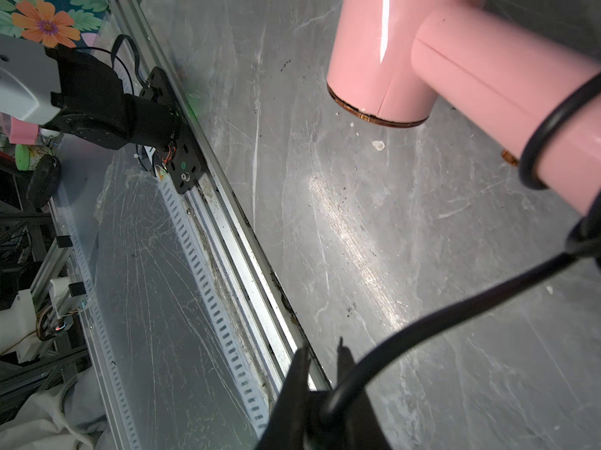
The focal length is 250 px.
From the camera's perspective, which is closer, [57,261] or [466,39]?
[466,39]

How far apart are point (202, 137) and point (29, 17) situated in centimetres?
43.2

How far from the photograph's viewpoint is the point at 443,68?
11.7 centimetres

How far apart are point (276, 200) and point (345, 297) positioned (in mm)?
137

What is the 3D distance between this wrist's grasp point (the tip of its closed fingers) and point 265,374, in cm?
28.8

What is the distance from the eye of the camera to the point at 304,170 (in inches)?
11.64

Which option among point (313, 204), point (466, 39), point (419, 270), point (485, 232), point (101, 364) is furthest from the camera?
point (101, 364)

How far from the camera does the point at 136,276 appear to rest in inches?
20.33

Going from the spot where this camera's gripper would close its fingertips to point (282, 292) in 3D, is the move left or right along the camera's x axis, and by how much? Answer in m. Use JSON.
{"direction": "left", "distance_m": 0.029}

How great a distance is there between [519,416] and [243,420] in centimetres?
33.1

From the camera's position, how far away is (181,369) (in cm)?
44.9

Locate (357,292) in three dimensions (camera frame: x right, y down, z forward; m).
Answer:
(0.062, 0.067, 0.268)

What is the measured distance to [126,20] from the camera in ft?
1.611

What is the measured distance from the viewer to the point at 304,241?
301 millimetres

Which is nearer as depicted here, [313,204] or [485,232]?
[485,232]

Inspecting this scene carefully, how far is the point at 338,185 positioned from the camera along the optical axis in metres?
0.273

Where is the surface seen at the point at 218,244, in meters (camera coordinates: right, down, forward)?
(-0.119, 0.026, 0.382)

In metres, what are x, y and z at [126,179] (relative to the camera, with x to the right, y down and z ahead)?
(-0.340, -0.085, 0.516)

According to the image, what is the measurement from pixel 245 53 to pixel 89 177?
502 mm

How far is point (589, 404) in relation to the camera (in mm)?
174

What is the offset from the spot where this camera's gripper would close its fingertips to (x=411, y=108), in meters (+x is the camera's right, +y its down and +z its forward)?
(0.061, -0.115, 0.052)

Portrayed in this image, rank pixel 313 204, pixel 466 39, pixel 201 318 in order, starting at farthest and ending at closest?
pixel 201 318, pixel 313 204, pixel 466 39

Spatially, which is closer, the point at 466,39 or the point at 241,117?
the point at 466,39

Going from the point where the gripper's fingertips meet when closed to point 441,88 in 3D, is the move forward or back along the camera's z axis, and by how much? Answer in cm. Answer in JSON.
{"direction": "forward", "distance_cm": 2.7}

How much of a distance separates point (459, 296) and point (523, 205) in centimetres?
8.6

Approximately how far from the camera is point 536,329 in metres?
0.188

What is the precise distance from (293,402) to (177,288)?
0.428 meters
